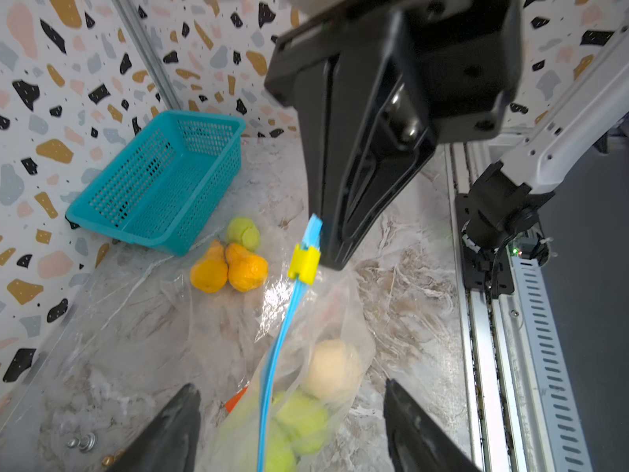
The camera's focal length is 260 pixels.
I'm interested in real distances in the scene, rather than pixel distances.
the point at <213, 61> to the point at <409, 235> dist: 614 mm.
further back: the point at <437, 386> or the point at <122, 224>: The point at <122, 224>.
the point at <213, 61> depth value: 660 mm.
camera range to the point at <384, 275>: 491 mm.
